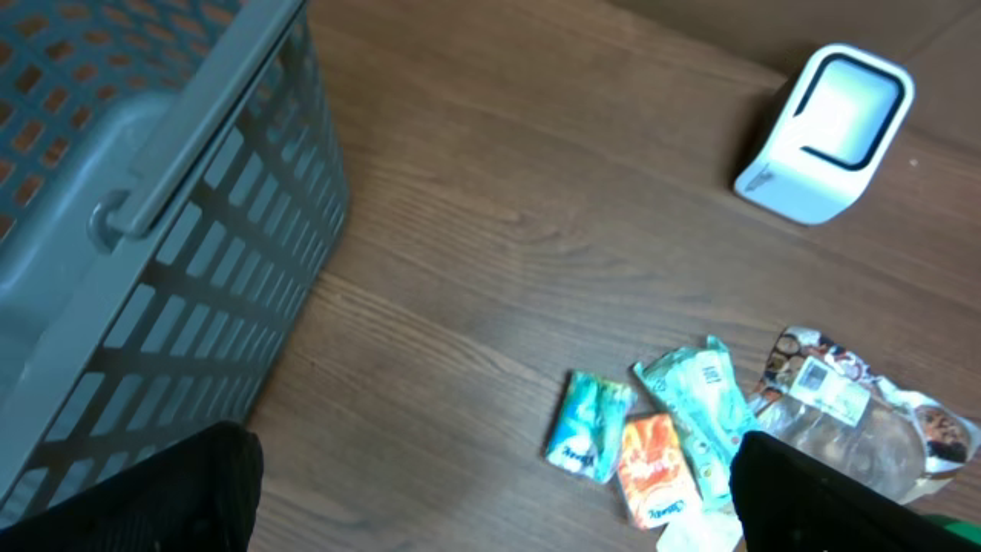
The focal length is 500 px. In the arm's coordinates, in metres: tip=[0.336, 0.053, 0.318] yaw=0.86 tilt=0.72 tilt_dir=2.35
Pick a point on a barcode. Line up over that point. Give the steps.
Barcode: at (813, 377)
Where the gripper would land: (463, 420)
Error right in the picture ≈ 0.284 m
Error up in the picture ≈ 0.033 m
Picture right, in the arm's axes = (cos(yaw), sin(yaw)) = (cos(0.86), sin(0.86)) = (0.652, 0.758)
Picture up, in the arm's axes = (-sin(yaw), cos(yaw)) = (-0.758, 0.652)
Move = error right · picture right + error up · picture up = 0.284 · (0.652, 0.758) + 0.033 · (-0.758, 0.652) = (0.160, 0.237) m
Goal = tip + move = (0.336, 0.053) + (0.160, 0.237) = (0.496, 0.290) m
Distance to move = √(0.160² + 0.237²) = 0.286 m
Lined up already (within 0.02 m)? 0.286 ≥ 0.02, so no
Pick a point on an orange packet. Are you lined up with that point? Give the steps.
Orange packet: at (652, 469)
Where the gripper would land: (463, 420)
Error right in the picture ≈ 0.145 m
Error up in the picture ≈ -0.036 m
Picture right, in the arm's axes = (cos(yaw), sin(yaw)) = (cos(0.86), sin(0.86)) = (0.652, 0.758)
Picture up, in the arm's axes = (-sin(yaw), cos(yaw)) = (-0.758, 0.652)
Move = error right · picture right + error up · picture up = 0.145 · (0.652, 0.758) + (-0.036) · (-0.758, 0.652) = (0.122, 0.086) m
Goal = tip + move = (0.336, 0.053) + (0.122, 0.086) = (0.458, 0.139) m
Distance to move = √(0.122² + 0.086²) = 0.149 m
Lined up (within 0.02 m)? 0.149 ≥ 0.02, so no
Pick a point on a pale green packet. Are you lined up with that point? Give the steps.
Pale green packet: at (690, 381)
Where the gripper would land: (463, 420)
Error right in the picture ≈ 0.183 m
Error up in the picture ≈ 0.031 m
Picture right, in the arm's axes = (cos(yaw), sin(yaw)) = (cos(0.86), sin(0.86)) = (0.652, 0.758)
Picture up, in the arm's axes = (-sin(yaw), cos(yaw)) = (-0.758, 0.652)
Move = error right · picture right + error up · picture up = 0.183 · (0.652, 0.758) + 0.031 · (-0.758, 0.652) = (0.096, 0.159) m
Goal = tip + move = (0.336, 0.053) + (0.096, 0.159) = (0.432, 0.212) m
Distance to move = √(0.096² + 0.159²) = 0.186 m
Lined up (within 0.02 m)? 0.186 ≥ 0.02, so no
